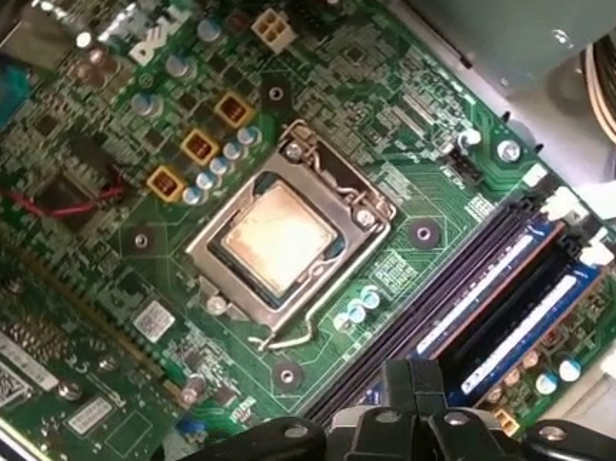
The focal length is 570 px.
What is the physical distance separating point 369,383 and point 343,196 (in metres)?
0.07

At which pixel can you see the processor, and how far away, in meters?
(277, 237), 0.209 meters

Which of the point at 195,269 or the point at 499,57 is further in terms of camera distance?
the point at 195,269

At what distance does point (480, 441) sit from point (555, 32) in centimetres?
9.8

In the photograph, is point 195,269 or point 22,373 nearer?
point 22,373

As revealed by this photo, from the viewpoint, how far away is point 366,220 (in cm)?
20.7

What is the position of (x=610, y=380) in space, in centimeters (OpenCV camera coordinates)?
(12.4, 6.2, 21.9)

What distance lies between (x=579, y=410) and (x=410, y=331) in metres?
0.08

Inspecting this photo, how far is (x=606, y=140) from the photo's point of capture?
205mm

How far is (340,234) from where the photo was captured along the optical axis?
206mm

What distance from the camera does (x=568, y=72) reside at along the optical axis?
0.675 ft

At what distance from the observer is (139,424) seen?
0.19 meters

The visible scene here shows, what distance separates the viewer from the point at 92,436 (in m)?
0.17

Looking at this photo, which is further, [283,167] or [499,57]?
[283,167]

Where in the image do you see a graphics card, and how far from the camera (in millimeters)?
(7, 380), 164 millimeters

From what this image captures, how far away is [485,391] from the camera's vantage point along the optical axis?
0.18 metres

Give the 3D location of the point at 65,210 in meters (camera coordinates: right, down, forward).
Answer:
(-0.087, -0.007, 0.212)

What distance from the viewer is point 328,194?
0.677ft

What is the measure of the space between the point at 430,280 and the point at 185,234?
93 mm
